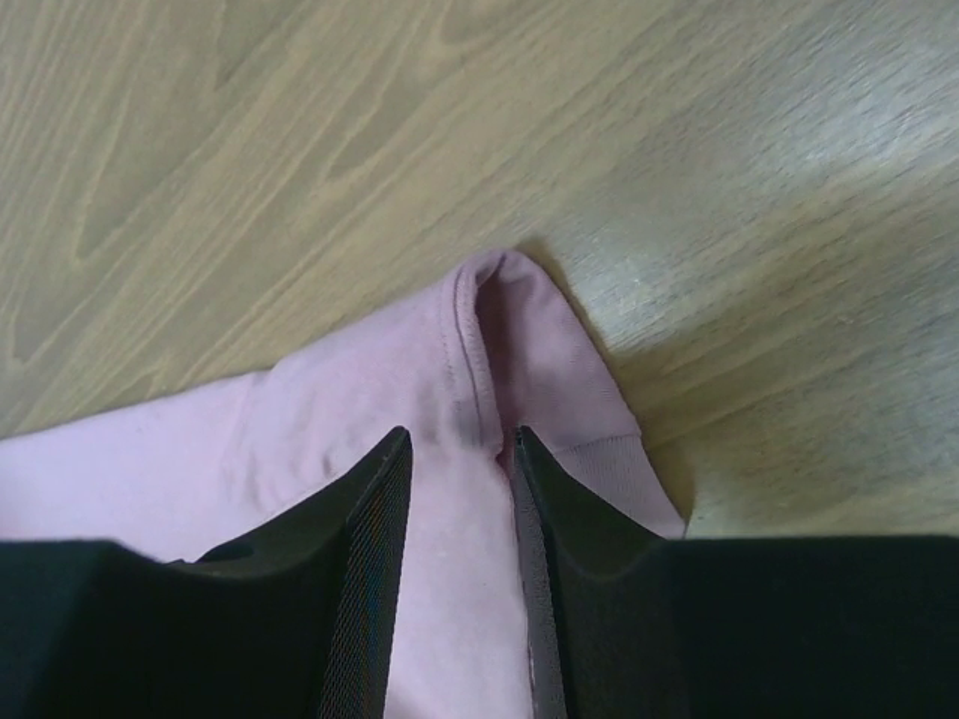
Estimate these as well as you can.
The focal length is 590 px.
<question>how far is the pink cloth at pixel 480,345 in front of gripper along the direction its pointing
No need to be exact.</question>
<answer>approximately 22 mm</answer>
